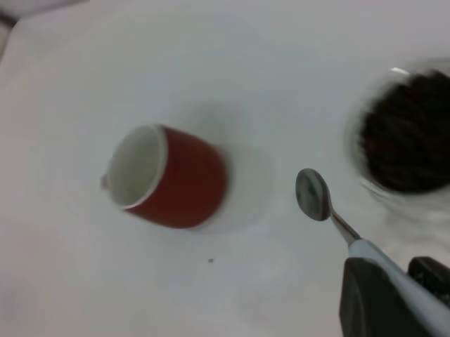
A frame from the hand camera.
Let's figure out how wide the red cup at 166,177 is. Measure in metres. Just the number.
0.109
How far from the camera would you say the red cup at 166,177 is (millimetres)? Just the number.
352
